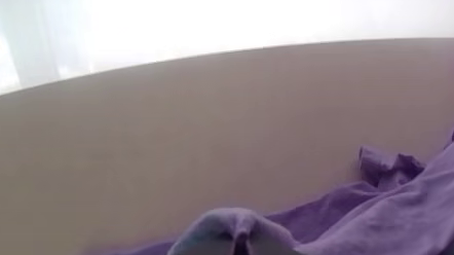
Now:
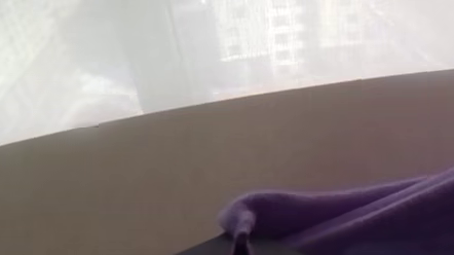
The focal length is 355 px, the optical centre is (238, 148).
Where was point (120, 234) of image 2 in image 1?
[15, 158]
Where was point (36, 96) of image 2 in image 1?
out of view
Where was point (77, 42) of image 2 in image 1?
out of view
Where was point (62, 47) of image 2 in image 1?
out of view
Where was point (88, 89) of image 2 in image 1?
out of view
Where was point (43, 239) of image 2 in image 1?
out of view
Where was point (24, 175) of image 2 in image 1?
out of view
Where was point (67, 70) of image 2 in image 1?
out of view
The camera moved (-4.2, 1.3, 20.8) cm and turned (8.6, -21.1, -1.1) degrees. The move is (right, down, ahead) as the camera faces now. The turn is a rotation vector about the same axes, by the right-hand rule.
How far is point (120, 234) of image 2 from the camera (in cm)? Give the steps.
Same point in image 1: (15, 158)
Lens distortion: too large to triangulate
Depth ≈ 20.4 cm
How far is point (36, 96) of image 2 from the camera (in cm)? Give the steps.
Same point in image 1: out of view, so can't triangulate
Depth ≈ 52.1 cm
